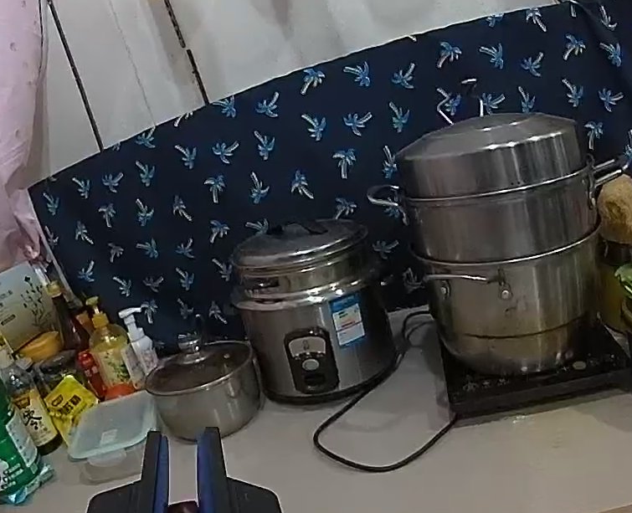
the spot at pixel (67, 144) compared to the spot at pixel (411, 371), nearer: the spot at pixel (411, 371)
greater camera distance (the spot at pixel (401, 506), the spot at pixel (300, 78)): the spot at pixel (300, 78)
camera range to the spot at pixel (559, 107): 90.4 cm
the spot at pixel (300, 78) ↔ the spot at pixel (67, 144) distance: 61.3 cm
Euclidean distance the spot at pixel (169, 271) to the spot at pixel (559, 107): 90.5 cm
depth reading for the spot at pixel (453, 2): 98.3 cm
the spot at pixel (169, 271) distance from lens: 113.2 cm
